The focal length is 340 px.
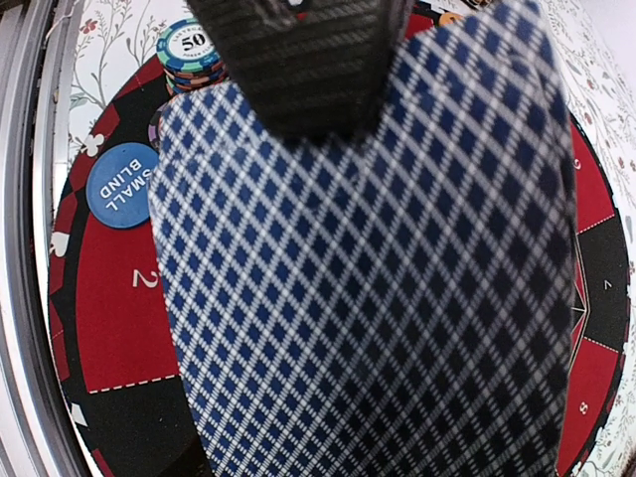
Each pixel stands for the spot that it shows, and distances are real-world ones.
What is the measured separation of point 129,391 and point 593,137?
0.459 metres

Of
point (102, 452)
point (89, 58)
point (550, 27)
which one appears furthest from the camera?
point (550, 27)

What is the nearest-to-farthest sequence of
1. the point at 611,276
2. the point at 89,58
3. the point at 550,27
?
the point at 89,58, the point at 611,276, the point at 550,27

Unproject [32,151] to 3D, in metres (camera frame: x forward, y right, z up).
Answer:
(0.172, -0.201, 0.059)

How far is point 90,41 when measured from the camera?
17.2 centimetres

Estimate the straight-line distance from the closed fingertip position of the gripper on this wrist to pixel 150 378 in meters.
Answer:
0.105

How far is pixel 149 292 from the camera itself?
0.156 metres

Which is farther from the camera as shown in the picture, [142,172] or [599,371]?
[599,371]

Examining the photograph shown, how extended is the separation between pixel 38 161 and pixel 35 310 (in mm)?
97

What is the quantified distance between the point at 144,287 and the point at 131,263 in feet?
0.047

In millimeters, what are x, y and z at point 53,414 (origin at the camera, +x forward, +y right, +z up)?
(140, -161, -108)

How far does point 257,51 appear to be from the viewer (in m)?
0.039

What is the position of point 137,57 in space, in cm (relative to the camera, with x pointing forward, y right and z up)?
(17.8, -11.9, 11.7)

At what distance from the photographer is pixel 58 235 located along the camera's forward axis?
0.147 m

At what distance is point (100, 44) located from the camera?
17.3cm

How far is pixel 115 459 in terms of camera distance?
132 mm

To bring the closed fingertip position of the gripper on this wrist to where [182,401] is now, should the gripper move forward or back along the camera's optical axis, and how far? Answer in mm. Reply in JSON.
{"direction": "forward", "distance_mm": 56}

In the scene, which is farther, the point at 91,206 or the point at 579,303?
the point at 579,303

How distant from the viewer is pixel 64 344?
13.8cm

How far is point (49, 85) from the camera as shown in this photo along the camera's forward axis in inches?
6.97

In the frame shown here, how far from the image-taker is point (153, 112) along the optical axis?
0.563 feet

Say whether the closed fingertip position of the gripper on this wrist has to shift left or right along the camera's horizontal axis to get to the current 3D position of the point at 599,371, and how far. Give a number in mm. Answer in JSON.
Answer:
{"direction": "right", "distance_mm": 255}

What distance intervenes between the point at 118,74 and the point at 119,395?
7.49 inches

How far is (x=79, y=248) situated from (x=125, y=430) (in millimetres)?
100

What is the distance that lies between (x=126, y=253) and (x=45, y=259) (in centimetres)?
6.8

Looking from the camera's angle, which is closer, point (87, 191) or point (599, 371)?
point (87, 191)

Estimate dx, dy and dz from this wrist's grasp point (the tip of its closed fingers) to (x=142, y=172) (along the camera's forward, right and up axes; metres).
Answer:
(0.068, -0.096, 0.087)
